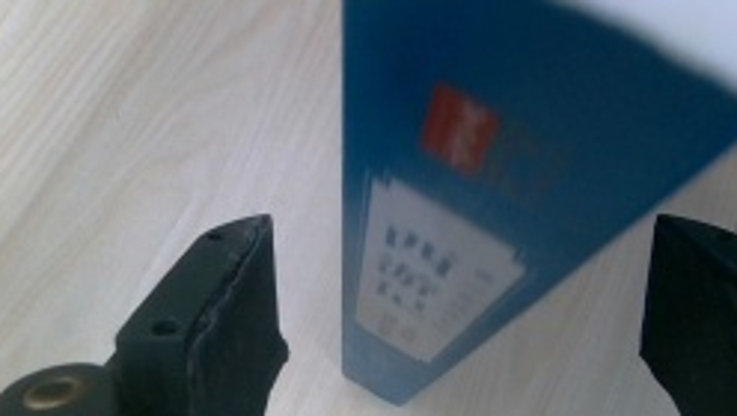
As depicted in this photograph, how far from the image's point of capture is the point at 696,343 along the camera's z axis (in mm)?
84

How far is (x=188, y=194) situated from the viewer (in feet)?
0.942

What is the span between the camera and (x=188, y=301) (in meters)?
0.077

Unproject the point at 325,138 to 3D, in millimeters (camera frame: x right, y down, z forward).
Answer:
(-20, -32, 301)

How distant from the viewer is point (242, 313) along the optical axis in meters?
0.086

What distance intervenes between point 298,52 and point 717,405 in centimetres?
27.0

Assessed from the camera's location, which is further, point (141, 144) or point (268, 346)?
point (141, 144)

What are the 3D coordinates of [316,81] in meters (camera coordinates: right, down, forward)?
(-0.025, -0.060, 0.312)

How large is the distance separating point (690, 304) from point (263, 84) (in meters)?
0.253

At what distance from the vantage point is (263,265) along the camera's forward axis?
96 mm

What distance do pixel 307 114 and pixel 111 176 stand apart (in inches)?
3.59

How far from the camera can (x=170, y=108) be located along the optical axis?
30.2 cm

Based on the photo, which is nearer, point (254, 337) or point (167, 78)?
point (254, 337)

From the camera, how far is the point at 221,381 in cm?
7.8

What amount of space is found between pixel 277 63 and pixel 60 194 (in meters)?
0.114

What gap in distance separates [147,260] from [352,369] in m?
0.103

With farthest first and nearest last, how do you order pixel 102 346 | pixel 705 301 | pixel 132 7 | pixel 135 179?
1. pixel 132 7
2. pixel 135 179
3. pixel 102 346
4. pixel 705 301

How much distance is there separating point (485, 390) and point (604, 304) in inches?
2.62

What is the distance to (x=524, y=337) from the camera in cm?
27.1

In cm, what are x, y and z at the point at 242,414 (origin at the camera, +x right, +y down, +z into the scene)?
(-1.6, 2.7, 8.4)

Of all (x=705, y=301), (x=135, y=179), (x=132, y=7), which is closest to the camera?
(x=705, y=301)

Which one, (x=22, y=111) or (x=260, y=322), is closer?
(x=260, y=322)

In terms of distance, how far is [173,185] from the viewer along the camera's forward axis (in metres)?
0.288
